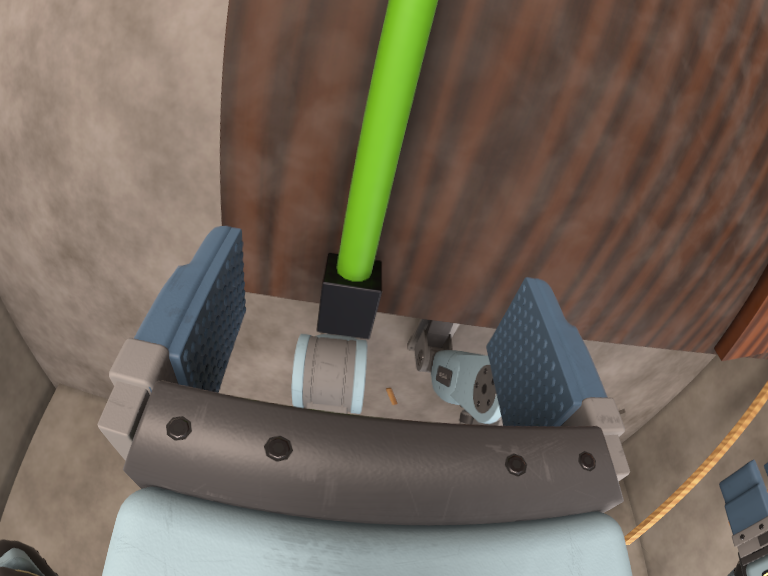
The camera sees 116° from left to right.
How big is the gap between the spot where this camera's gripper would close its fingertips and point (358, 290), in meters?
0.18

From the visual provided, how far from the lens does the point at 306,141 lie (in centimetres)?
27.2

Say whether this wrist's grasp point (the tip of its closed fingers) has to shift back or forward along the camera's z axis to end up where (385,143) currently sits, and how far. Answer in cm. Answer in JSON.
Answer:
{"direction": "forward", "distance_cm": 11.0}

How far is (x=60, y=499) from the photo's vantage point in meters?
1.13

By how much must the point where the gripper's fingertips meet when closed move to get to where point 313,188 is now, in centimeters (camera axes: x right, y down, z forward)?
(-5.6, -8.3, 16.7)

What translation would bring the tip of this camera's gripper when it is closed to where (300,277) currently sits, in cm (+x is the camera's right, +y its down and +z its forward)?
(-7.9, -1.2, 22.9)

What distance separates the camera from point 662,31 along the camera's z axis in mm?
194

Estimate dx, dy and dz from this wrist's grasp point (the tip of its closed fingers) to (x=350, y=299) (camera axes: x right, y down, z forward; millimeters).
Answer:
(-26, 7, 186)

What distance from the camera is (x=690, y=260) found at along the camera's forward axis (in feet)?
1.12

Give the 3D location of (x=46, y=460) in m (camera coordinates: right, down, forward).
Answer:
(-1.687, 0.862, 1.229)

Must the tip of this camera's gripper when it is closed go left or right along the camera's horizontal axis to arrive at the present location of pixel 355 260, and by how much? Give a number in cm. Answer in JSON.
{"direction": "left", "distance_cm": 2.1}

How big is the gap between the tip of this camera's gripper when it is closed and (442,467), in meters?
0.08

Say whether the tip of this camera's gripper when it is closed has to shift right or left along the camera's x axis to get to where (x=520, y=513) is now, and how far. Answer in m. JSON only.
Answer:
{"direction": "right", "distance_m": 0.026}

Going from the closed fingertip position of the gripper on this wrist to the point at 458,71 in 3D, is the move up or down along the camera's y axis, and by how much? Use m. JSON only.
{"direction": "up", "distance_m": 0.156}

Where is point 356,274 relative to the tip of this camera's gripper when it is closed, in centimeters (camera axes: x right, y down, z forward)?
(-2.1, -1.3, 18.0)

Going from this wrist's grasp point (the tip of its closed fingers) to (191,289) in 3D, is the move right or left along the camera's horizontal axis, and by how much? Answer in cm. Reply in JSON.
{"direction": "left", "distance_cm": 4.7}

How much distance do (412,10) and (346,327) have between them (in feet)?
0.84

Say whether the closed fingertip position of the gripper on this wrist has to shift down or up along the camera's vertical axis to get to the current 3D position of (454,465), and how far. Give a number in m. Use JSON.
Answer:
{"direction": "down", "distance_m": 0.029}
